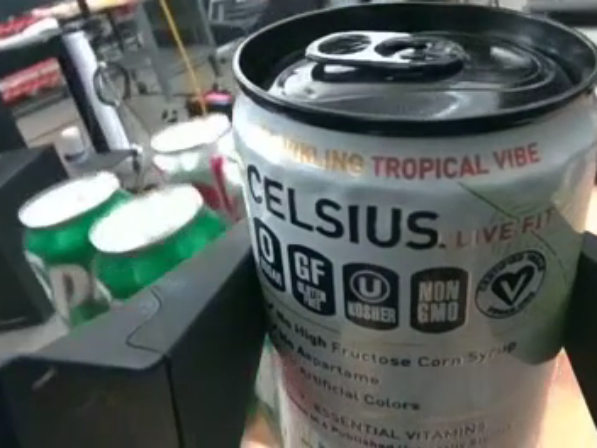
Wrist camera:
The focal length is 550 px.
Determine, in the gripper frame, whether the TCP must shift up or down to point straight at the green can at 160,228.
down
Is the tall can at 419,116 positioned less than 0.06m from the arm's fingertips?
yes
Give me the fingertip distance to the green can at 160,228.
0.174m
